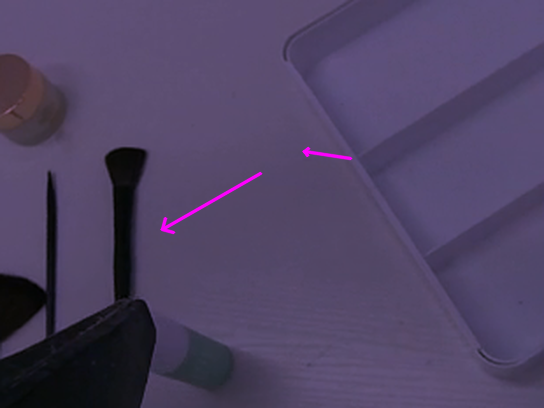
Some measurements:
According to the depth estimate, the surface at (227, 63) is 538 millimeters from the camera.
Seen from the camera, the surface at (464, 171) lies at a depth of 444 millimeters.
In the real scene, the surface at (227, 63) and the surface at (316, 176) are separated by 124 millimeters, point to point.
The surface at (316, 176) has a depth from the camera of 480 millimeters.
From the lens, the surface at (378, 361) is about 421 millimeters away.
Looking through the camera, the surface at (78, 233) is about 521 millimeters away.
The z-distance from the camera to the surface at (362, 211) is 460 millimeters.
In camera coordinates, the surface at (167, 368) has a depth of 394 millimeters.
